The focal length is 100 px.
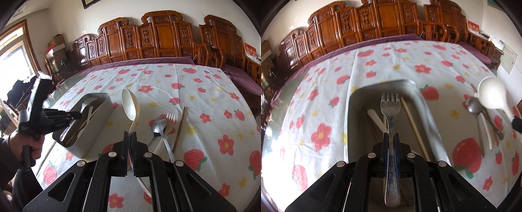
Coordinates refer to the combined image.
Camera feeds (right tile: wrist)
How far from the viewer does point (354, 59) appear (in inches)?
14.86

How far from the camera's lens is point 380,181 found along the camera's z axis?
5.20 inches

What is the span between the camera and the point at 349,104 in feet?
0.516

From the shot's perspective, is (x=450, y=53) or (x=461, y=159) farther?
(x=450, y=53)

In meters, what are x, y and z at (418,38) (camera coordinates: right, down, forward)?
(0.274, -0.735, 0.792)

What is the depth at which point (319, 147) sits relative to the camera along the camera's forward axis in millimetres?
171

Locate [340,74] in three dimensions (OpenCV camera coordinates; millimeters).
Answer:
(-189, -134, 318)

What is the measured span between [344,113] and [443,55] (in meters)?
0.444

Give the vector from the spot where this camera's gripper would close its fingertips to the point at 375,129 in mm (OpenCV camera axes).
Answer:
(-29, 0, 57)

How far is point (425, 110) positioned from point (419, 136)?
4.8 centimetres

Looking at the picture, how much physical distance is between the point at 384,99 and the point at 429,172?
0.380 ft

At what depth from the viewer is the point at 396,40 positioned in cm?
76.6

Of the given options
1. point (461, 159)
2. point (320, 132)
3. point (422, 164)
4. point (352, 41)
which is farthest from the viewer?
point (352, 41)

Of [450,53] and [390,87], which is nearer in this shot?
[390,87]

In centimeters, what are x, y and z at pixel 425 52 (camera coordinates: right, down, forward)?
(14.7, -25.2, 36.5)

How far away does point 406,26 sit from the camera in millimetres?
835

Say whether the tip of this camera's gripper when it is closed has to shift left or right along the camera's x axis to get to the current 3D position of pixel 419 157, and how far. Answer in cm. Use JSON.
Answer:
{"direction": "right", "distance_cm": 2.4}

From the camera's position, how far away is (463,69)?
0.292 metres

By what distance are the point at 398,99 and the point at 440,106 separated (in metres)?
0.119

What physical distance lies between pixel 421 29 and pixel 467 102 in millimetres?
1076

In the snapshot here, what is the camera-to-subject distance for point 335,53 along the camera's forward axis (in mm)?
793

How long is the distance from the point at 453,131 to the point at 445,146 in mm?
36

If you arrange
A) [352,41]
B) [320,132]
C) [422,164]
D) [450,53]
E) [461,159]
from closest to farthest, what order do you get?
1. [422,164]
2. [461,159]
3. [320,132]
4. [450,53]
5. [352,41]

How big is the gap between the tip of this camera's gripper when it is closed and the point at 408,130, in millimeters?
60

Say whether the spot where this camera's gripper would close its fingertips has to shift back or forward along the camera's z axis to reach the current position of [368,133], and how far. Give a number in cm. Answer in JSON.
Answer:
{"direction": "forward", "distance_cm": 5.3}

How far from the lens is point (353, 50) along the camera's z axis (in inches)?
17.76

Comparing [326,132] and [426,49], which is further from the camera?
[426,49]
